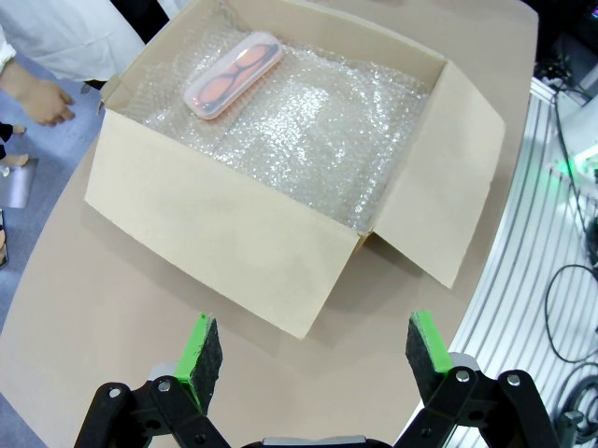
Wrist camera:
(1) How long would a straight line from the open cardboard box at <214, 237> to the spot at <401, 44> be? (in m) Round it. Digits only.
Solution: 0.33
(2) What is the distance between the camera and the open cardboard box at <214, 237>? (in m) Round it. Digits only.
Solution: 0.35
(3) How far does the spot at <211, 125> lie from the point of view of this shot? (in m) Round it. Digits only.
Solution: 0.44
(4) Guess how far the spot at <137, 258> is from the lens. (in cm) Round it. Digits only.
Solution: 42
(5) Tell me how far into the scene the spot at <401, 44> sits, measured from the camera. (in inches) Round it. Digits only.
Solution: 15
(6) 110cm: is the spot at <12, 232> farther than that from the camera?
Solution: yes
